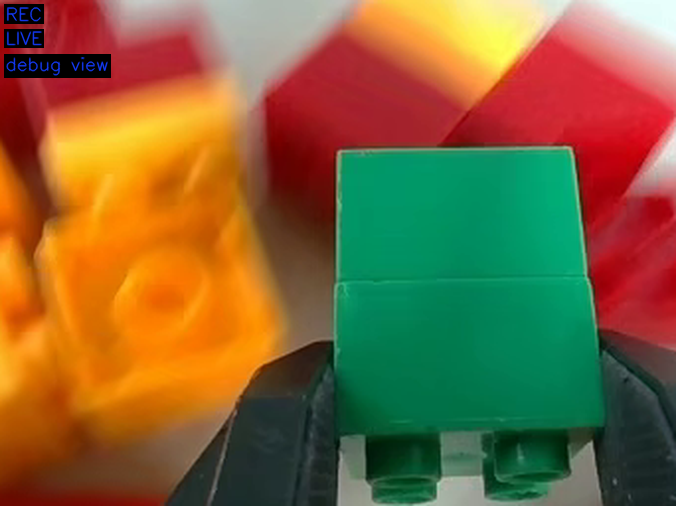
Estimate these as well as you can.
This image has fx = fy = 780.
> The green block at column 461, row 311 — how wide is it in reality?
Approximately 31 millimetres.
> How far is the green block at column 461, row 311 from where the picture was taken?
About 93 millimetres from the camera.
